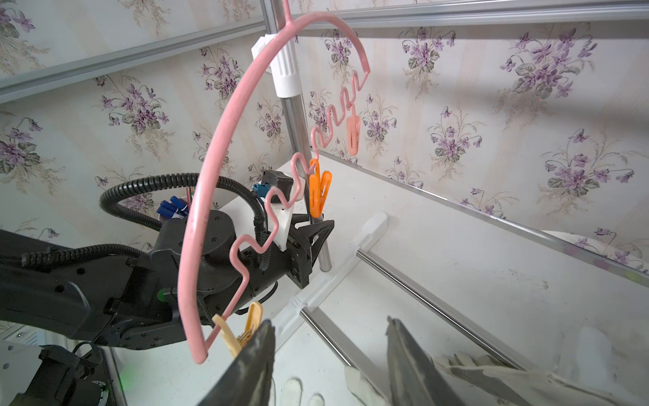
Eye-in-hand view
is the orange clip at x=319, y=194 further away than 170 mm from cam Yes
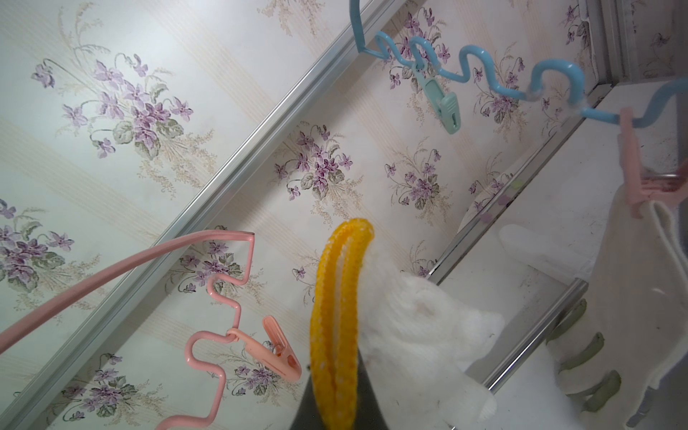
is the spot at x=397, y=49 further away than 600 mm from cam No
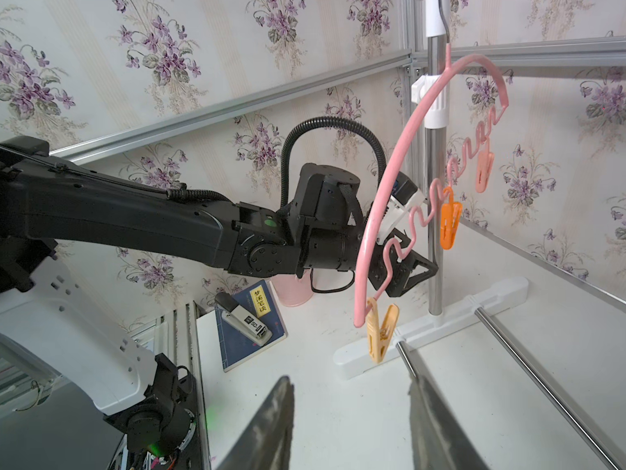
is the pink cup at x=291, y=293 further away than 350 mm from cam Yes
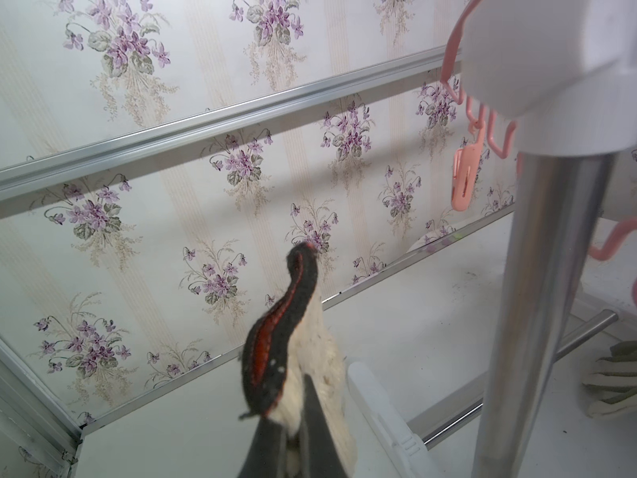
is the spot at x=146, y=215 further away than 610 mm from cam No
